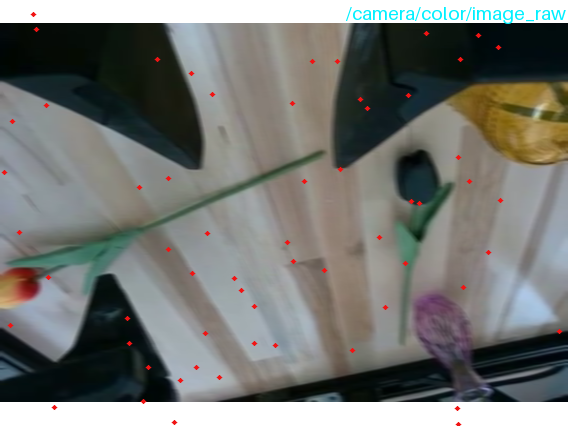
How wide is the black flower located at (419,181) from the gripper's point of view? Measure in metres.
Approx. 0.032 m
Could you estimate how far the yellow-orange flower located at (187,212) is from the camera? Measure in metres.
Approx. 0.290 m
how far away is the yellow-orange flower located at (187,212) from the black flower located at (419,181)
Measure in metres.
Approx. 0.192 m
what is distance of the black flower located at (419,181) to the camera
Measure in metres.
Approx. 0.264 m
